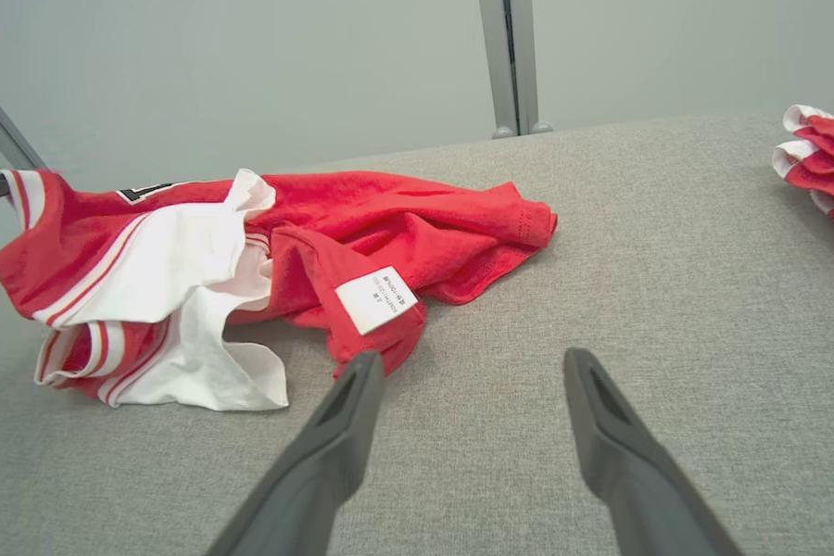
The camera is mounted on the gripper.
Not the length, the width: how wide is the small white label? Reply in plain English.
About 3.2 cm, judging by the image.
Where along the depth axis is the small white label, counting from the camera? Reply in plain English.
Somewhere near 22.3 cm.
